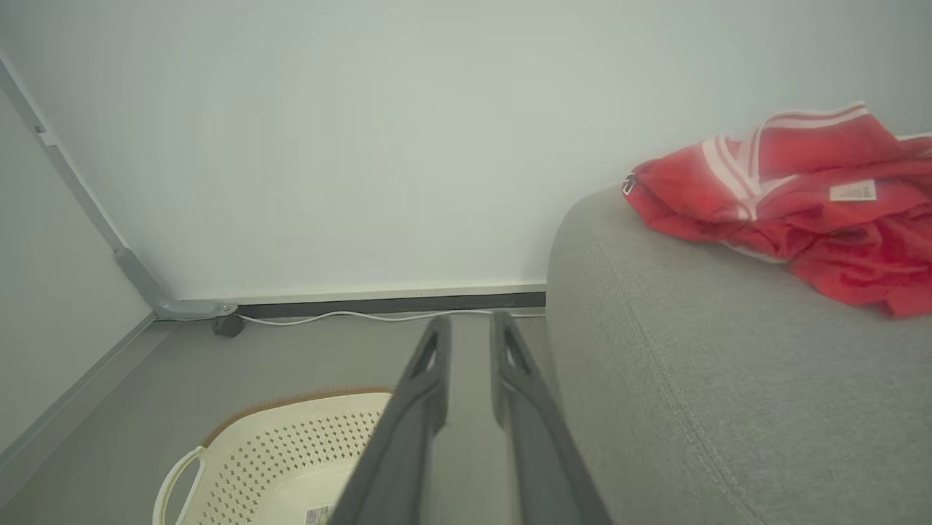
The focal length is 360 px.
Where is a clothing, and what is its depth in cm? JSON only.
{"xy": [801, 189], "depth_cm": 24.8}
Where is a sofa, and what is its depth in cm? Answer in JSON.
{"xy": [728, 400], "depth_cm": 22.3}
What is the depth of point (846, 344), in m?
0.220
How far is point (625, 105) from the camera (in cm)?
60.2
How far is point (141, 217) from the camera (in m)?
0.784
